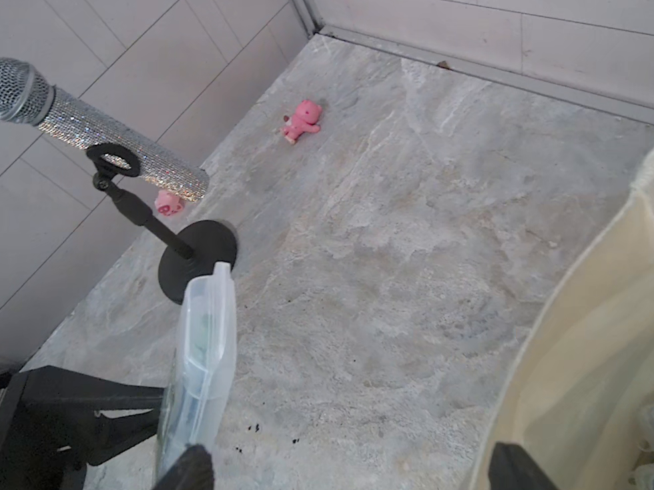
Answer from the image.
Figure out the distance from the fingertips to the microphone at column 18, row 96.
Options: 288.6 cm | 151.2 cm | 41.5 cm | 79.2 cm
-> 41.5 cm
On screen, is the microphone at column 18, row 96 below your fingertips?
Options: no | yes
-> no
